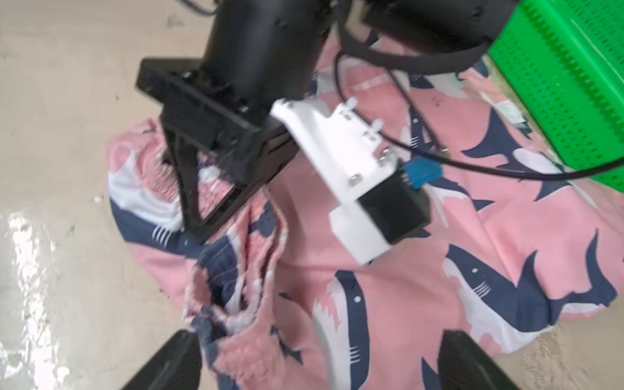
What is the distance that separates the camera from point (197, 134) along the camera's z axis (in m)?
0.159

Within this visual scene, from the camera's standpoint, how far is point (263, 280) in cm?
19.1

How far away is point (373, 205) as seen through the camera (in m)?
0.176

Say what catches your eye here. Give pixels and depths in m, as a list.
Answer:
- pink shark-print shorts (446, 279): 0.263 m

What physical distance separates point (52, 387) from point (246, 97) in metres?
0.191

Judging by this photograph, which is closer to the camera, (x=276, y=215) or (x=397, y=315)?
(x=276, y=215)

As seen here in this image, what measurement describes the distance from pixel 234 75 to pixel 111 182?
11.7cm

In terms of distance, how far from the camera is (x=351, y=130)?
0.175 m

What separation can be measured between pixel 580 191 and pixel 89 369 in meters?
0.374

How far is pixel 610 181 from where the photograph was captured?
331 millimetres

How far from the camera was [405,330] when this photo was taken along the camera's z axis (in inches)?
9.69

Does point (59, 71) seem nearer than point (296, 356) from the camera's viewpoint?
No

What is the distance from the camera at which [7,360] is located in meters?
0.208

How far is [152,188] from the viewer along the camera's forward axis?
0.218 meters

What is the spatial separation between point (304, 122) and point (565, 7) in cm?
55.3

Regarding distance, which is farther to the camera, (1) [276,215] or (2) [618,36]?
(2) [618,36]

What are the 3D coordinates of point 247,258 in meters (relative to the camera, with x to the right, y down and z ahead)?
(-0.036, 0.032, 0.198)

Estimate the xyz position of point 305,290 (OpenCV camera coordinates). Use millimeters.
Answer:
(-4, 62, 250)
